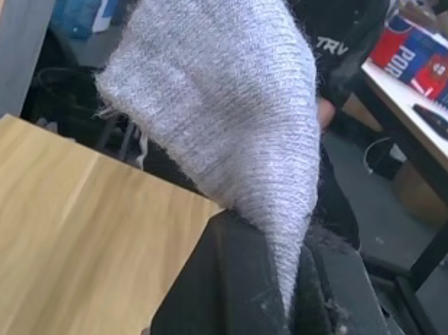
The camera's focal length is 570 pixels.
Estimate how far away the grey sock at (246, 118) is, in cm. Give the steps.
True size ≈ 2.6 cm
Opposite edges: (185, 171), (313, 60)
Size in the image = √((313 − 185)² + (171 − 60)²) = 169 px
Depth = focal length × true size ÷ size in the image = 570 × 2.6 ÷ 169 = 8.8 cm
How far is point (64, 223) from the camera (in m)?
0.517
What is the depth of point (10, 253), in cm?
45.7
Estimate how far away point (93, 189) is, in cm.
58.3
